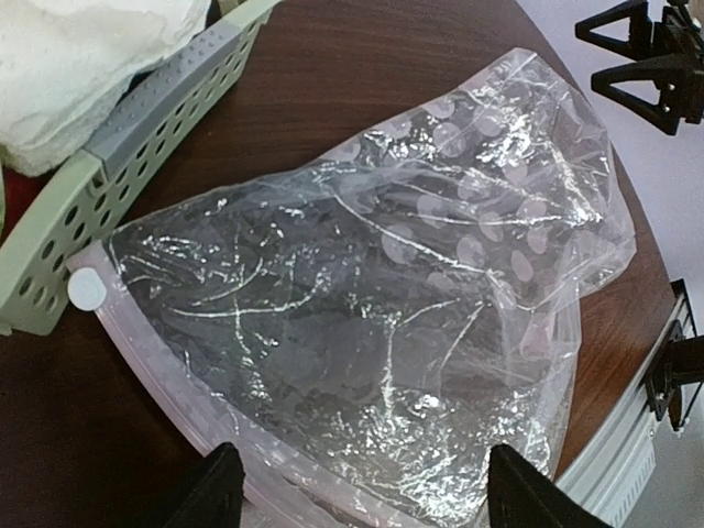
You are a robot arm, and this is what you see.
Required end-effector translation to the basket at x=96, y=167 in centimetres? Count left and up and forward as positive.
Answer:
[7.8, 8.0, 2.6]
